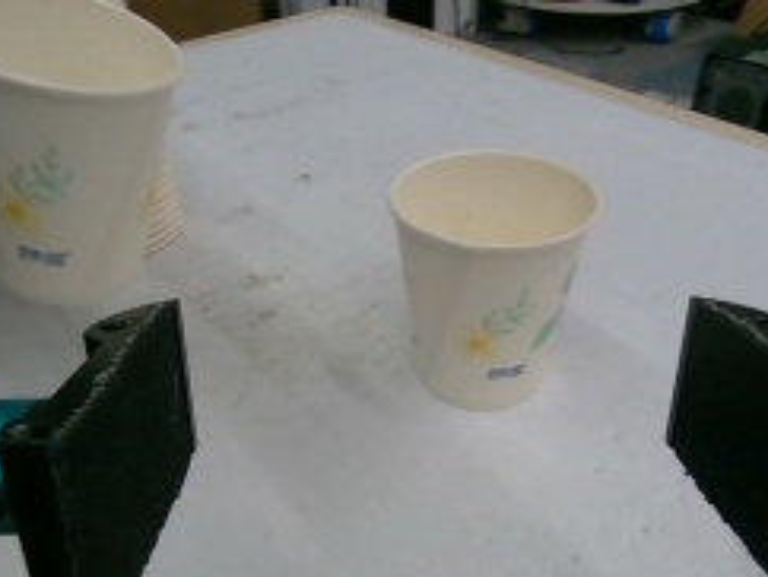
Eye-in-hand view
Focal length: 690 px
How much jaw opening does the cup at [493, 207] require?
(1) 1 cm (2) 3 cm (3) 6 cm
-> 3
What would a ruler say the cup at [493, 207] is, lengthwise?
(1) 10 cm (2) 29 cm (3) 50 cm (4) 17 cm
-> 1
